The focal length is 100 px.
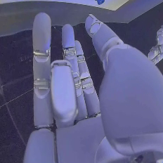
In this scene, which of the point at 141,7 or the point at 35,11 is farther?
the point at 141,7

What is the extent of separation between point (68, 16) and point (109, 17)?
0.234 m

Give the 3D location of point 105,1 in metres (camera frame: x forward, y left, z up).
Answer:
(0.213, -0.057, 0.173)

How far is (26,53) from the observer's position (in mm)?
638

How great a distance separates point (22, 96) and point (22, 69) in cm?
14.6

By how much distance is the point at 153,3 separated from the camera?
0.362 m

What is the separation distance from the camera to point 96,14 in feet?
0.929

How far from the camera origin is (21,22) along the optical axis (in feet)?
0.535

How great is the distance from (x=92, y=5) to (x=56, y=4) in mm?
99

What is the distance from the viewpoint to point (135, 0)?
26.5cm

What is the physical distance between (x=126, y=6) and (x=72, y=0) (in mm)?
266

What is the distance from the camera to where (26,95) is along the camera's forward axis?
0.643 meters

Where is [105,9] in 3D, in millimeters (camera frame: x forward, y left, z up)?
(271, -75, 193)

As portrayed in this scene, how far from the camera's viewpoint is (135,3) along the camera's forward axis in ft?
0.948

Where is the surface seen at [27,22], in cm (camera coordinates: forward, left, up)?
(17.2, 11.9, 9.2)

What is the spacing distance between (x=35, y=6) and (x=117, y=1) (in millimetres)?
240

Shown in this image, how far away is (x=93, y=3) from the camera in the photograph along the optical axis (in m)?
0.204

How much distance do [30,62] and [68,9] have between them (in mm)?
577

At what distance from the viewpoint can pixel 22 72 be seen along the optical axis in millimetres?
626
